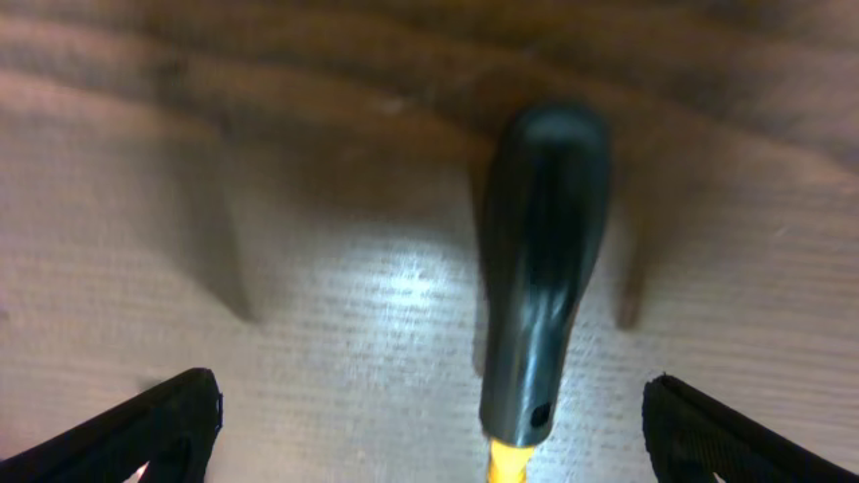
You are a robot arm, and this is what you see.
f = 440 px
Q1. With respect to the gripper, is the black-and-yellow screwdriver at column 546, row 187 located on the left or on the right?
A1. right

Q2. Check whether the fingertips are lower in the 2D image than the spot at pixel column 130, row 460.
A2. no

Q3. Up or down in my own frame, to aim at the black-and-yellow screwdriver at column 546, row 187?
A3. up

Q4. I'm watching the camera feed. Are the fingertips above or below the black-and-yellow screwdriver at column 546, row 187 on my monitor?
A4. below

